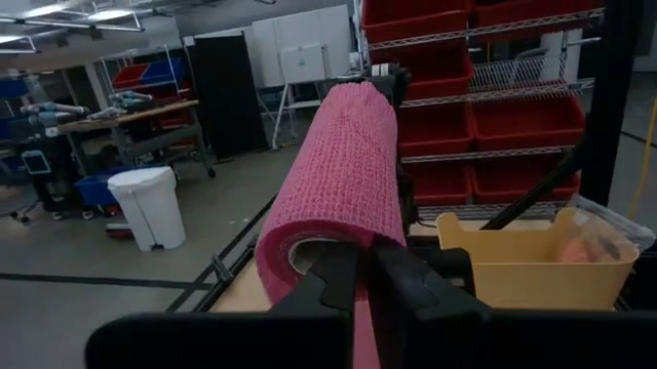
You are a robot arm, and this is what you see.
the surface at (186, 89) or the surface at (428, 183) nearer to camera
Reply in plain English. The surface at (428, 183), I think.
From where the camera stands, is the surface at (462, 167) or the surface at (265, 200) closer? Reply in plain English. The surface at (462, 167) is the nearer one.
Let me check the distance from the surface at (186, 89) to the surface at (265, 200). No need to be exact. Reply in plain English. Somewhere around 2.1 metres.
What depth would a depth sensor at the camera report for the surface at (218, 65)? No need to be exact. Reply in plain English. Its depth is about 4.3 metres.
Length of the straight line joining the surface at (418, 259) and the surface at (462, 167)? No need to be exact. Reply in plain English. Looks like 2.1 metres.
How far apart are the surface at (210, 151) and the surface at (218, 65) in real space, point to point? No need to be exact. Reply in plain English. 1.1 metres
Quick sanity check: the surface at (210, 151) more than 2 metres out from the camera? Yes
